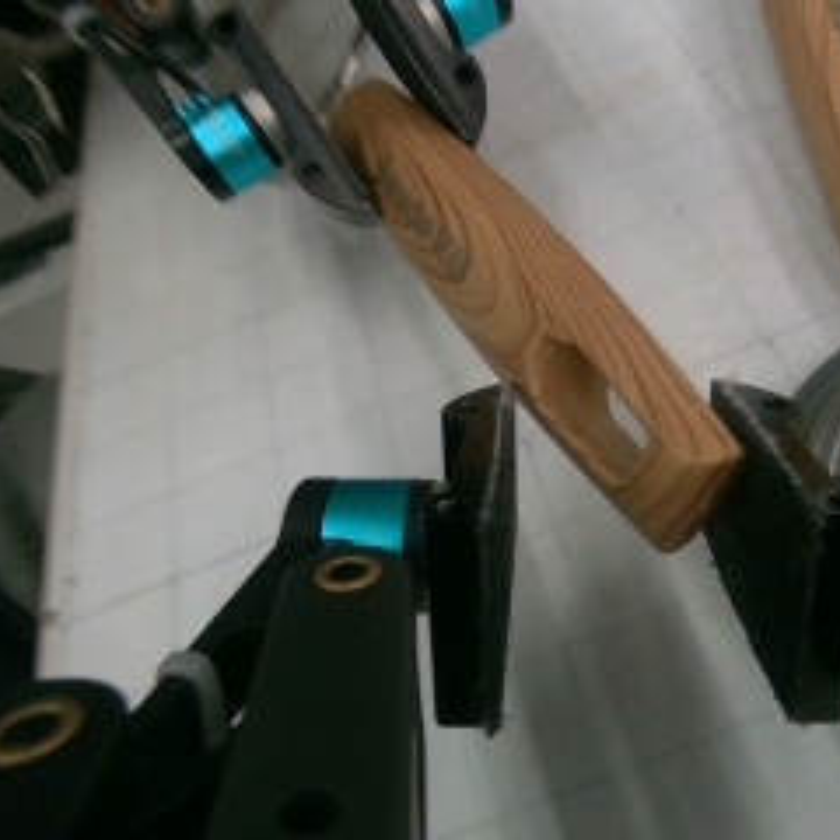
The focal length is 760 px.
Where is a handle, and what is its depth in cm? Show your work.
Pixel: (565, 341)
Edge pixels: (481, 350), (584, 260)
Apparent size = sqrt((584 - 481)**2 + (350 - 260)**2) = 137 px
Actual size ~ 1.7 cm
Depth = focal length * actual size / apparent size = 760 * 1.7 / 137 = 9.4 cm
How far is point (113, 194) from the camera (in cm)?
22.1
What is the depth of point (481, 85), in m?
0.140
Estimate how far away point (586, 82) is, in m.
0.194
